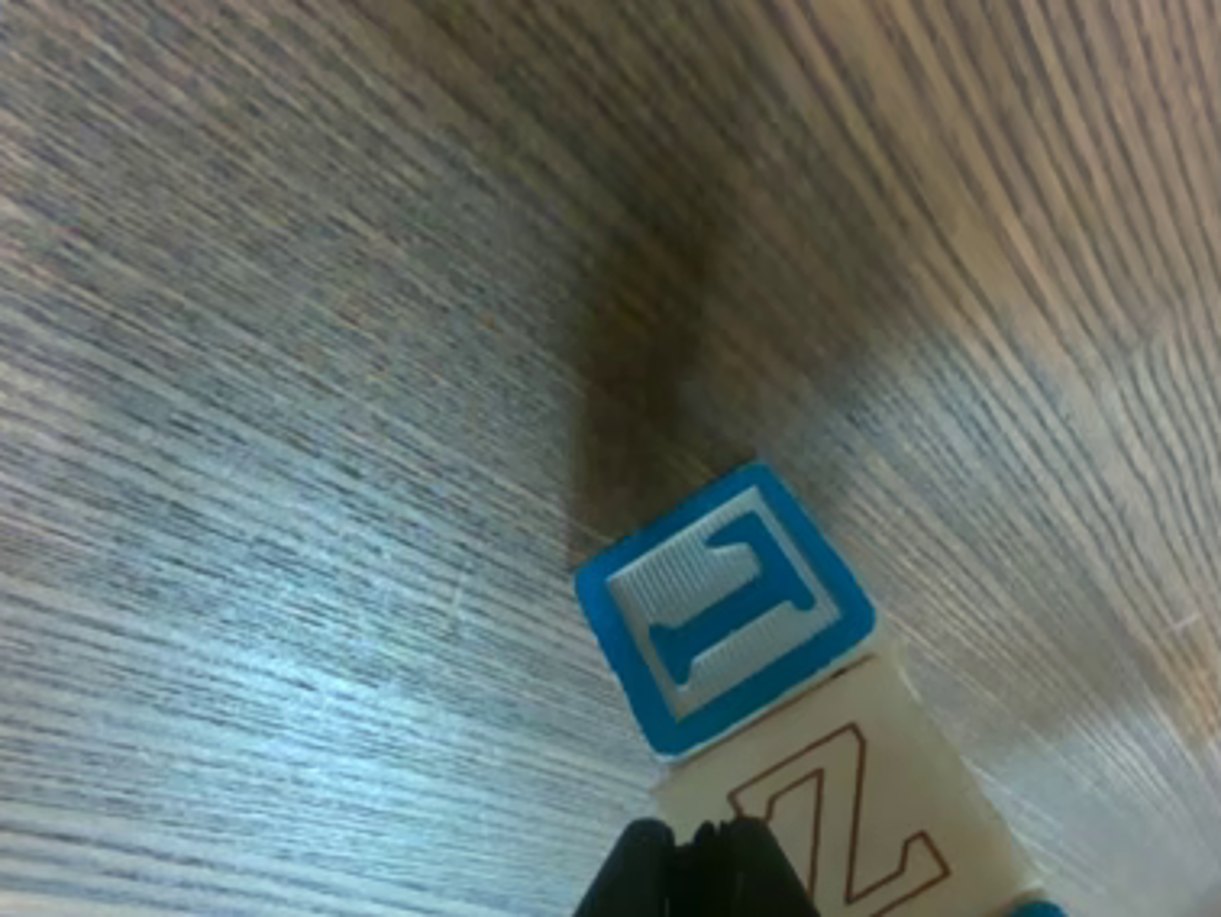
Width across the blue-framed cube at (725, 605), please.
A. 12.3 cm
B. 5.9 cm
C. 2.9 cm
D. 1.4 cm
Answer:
C. 2.9 cm
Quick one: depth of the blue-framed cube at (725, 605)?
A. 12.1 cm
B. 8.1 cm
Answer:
A. 12.1 cm
